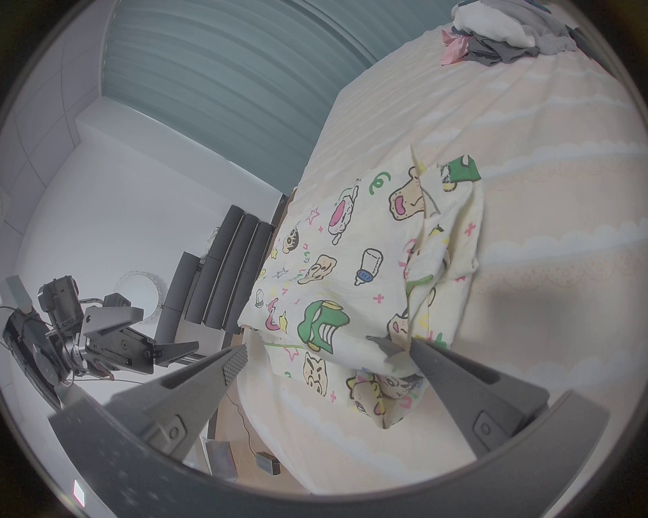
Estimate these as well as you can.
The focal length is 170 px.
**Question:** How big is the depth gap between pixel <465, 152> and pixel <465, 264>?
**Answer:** Pixel <465, 152> is farther by 0.034 m.

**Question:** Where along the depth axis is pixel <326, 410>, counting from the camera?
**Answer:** Maybe 0.127 m.

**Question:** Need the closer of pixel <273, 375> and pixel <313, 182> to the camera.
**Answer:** Pixel <273, 375> is nearer.

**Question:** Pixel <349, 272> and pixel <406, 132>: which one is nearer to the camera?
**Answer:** Looks like pixel <349, 272>.

